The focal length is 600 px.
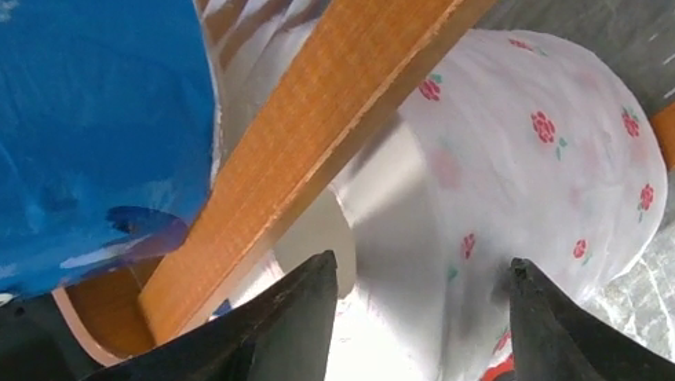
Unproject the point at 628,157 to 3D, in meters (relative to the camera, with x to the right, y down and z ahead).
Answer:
(0.091, -0.010, 0.175)

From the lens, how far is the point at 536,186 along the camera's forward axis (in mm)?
146

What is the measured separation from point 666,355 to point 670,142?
0.338 ft

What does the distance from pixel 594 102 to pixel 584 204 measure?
3.7cm

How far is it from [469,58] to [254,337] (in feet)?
0.32

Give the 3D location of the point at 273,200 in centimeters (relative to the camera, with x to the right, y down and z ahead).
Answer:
(-1.3, 0.2, 13.5)

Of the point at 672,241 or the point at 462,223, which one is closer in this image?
the point at 462,223

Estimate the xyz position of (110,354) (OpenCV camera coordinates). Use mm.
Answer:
(-69, 51, 199)

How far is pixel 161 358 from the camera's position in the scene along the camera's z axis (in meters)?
0.09

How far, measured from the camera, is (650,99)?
0.706 feet

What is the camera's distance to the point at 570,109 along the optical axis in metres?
0.17

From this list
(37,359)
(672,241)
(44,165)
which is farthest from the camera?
(37,359)

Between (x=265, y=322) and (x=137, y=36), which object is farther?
(x=137, y=36)

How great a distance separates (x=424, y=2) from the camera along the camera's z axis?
91 mm

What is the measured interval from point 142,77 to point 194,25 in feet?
0.06

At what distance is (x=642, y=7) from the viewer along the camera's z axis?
0.685 feet

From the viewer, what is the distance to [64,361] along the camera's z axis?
407mm

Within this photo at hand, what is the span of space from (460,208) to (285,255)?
5.7 cm

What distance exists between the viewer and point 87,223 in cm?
13.6

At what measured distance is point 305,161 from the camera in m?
0.12

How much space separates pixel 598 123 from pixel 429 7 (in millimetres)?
103

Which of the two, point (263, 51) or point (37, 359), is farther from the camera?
point (37, 359)

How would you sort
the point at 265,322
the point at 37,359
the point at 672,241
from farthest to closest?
the point at 37,359
the point at 672,241
the point at 265,322
